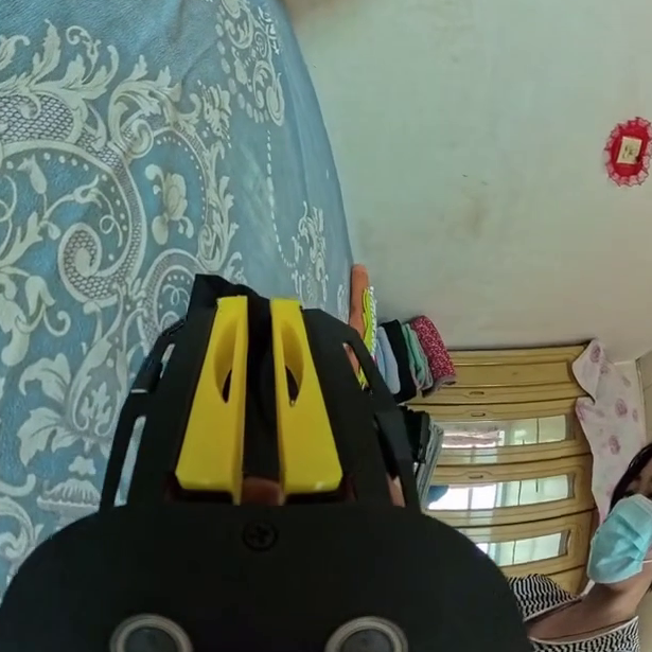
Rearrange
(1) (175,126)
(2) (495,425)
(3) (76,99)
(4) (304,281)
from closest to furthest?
(3) (76,99), (1) (175,126), (4) (304,281), (2) (495,425)

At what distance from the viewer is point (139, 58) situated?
0.420ft

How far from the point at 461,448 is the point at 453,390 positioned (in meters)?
0.382

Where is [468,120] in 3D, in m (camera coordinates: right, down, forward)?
(0.442, -0.569, 0.696)

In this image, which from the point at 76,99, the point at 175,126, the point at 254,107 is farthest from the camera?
the point at 254,107

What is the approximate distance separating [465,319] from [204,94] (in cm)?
177.6

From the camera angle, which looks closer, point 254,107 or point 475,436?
point 254,107

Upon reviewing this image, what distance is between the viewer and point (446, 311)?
1639mm

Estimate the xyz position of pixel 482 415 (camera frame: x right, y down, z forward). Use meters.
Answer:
(1.038, 0.571, 1.792)

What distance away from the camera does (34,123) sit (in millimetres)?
73

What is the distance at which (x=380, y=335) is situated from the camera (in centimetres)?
153.9

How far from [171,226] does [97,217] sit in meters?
0.069

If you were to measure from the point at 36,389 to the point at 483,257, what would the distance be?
1.444 metres

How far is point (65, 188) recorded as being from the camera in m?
0.099

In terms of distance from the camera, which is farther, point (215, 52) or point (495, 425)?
point (495, 425)

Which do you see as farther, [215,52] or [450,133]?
[450,133]

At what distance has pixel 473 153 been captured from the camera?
79.1cm

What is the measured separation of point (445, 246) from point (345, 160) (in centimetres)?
57.9

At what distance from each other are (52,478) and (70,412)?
3.6 centimetres

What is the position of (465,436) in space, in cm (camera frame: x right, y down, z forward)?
(93.8, 71.0, 180.7)

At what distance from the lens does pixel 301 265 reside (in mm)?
523

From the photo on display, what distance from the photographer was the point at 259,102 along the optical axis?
1.111ft

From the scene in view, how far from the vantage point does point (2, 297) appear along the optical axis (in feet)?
0.239
